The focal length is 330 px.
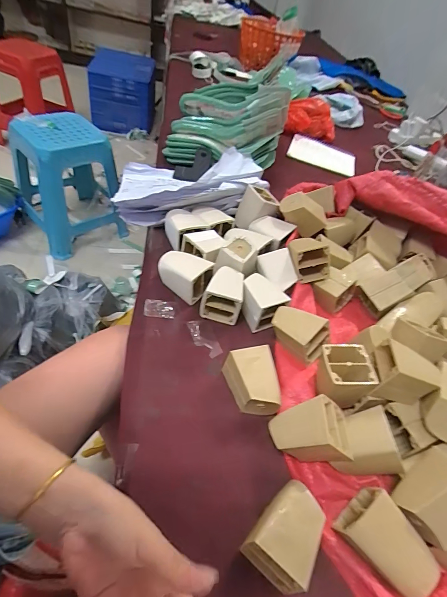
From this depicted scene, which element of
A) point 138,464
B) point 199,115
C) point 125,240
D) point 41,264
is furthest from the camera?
point 125,240

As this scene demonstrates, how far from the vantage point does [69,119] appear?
1.272 m

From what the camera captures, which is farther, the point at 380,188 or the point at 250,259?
the point at 380,188

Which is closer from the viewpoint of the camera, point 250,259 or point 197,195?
point 250,259

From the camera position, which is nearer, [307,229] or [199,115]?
[307,229]

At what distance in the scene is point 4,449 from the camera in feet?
0.893

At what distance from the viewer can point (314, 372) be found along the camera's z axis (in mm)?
443

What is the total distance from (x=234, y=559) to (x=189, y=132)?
80.3 centimetres

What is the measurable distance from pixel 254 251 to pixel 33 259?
128.0cm

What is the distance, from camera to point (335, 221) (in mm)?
644

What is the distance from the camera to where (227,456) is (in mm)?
384

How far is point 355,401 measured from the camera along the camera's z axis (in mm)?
419

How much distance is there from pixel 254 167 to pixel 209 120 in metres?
0.239

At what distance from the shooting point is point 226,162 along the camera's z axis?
611 mm

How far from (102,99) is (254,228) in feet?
7.014

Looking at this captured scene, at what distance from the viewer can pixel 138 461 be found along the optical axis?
1.197ft

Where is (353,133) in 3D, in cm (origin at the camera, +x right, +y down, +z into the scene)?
(45.8, -58.1, 114.7)

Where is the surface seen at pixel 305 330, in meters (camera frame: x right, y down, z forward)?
(0.109, 0.042, 0.433)

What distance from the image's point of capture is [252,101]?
746mm

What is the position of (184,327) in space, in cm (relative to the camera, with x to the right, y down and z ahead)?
(-5.9, 4.3, 49.4)

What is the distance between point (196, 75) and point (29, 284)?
99.4 cm

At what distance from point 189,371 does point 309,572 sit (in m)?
0.247

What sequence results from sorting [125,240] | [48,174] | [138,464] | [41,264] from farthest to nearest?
[125,240], [41,264], [48,174], [138,464]
